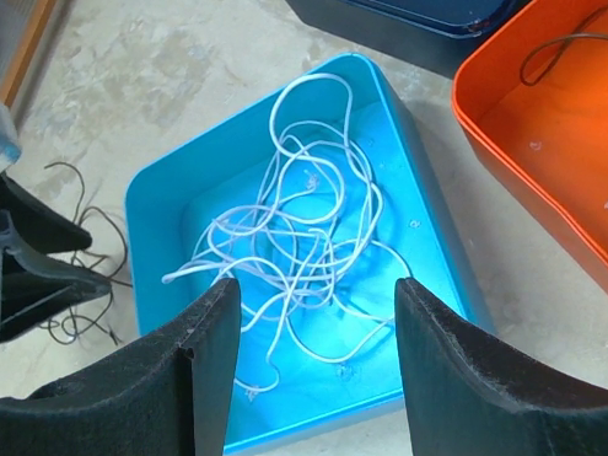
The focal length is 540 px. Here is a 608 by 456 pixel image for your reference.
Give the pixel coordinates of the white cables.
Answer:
[295,242]

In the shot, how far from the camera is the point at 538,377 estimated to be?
76 millimetres

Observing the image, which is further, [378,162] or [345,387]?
[378,162]

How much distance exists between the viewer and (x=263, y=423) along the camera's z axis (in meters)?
0.320

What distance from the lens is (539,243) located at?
0.274m

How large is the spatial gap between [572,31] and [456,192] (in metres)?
0.106

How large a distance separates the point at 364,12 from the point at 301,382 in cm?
22.1

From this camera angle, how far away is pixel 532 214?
0.273 metres

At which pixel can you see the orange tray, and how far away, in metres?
(577,176), 0.271 metres

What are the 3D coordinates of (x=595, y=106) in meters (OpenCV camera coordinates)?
(0.154, -0.065, 0.276)

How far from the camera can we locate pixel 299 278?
0.319 metres

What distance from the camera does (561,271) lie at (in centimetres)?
26.5

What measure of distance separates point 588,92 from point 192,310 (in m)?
0.257

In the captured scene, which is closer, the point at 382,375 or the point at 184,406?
the point at 184,406

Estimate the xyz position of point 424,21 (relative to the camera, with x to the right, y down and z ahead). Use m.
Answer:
(0.064, -0.110, 0.282)

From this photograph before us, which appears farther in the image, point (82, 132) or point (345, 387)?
point (82, 132)

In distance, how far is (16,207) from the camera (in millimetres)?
337

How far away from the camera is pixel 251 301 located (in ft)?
1.140

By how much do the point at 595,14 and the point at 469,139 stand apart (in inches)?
3.97
